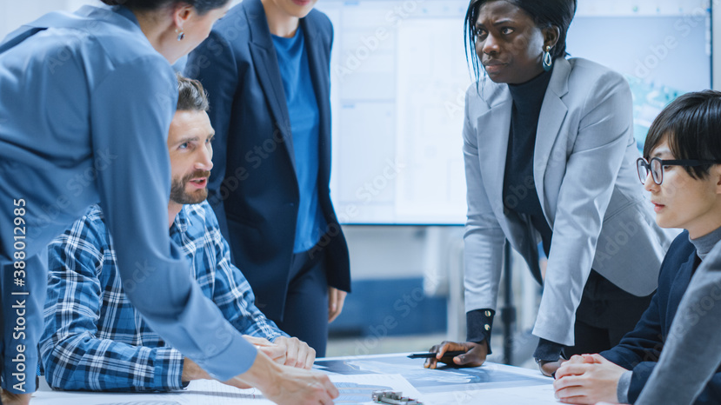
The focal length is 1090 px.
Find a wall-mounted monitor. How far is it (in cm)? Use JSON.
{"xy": [432, 83], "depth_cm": 325.6}
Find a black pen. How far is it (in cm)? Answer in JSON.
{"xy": [435, 355], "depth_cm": 206.5}
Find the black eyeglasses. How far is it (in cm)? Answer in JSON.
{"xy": [660, 165], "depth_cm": 187.4}
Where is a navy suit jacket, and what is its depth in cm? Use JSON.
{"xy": [263, 149], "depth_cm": 237.0}
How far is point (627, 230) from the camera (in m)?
2.164
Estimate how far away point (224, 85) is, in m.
2.330
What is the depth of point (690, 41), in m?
3.217
